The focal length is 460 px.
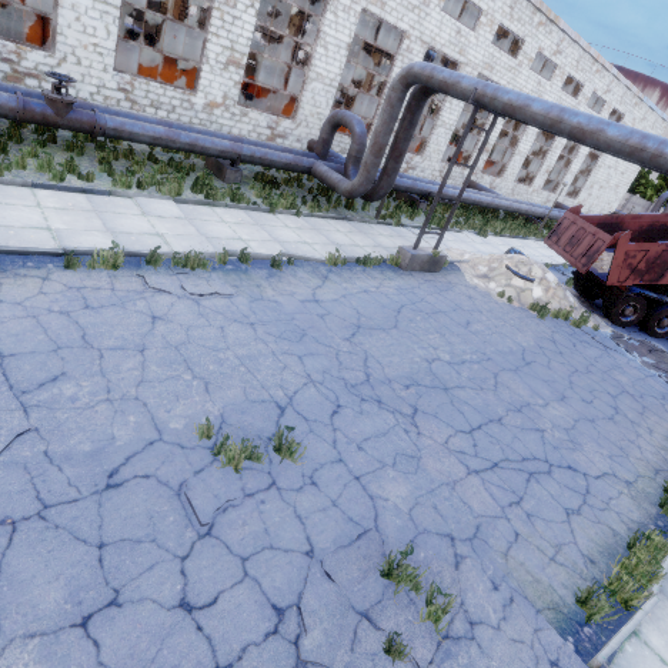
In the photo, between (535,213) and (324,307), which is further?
(535,213)

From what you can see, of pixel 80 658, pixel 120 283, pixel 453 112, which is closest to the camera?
pixel 80 658

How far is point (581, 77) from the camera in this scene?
1167 inches

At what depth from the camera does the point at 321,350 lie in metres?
8.22

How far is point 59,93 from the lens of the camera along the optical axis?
11.0 meters

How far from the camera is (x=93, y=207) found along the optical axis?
32.9 feet

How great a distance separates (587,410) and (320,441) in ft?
21.4

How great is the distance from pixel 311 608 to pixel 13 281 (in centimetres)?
624

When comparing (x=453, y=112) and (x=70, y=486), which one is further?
(x=453, y=112)

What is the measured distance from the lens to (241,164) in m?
17.4

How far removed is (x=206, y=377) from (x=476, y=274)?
36.5ft

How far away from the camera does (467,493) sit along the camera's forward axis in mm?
6393

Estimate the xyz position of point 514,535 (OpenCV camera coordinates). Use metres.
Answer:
(2.35, 2.60, 6.01)

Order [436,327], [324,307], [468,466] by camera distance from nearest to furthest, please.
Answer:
1. [468,466]
2. [324,307]
3. [436,327]

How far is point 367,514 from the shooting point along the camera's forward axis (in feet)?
18.2

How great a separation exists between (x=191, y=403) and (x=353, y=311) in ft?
15.1

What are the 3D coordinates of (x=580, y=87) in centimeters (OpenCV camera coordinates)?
(1762, -1761, 3056)

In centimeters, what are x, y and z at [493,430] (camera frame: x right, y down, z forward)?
(275, 164, 787)

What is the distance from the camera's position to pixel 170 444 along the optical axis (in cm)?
550

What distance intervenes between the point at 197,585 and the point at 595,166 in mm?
45297

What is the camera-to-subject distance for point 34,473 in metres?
4.72

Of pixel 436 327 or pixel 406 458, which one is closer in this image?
pixel 406 458

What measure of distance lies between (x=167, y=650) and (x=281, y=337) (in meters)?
4.94
